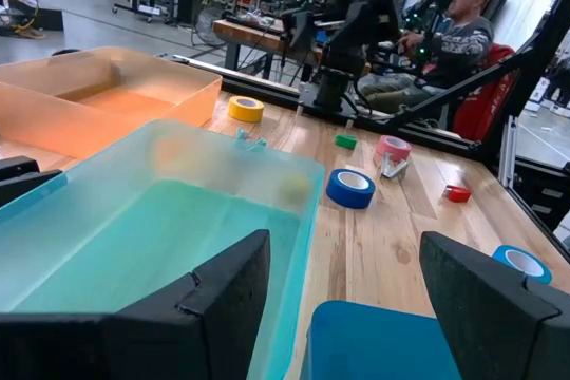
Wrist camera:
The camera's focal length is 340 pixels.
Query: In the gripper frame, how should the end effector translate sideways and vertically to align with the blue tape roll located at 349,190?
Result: Right 2.9 centimetres and down 8.1 centimetres
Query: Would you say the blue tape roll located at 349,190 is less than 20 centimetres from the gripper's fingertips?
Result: No
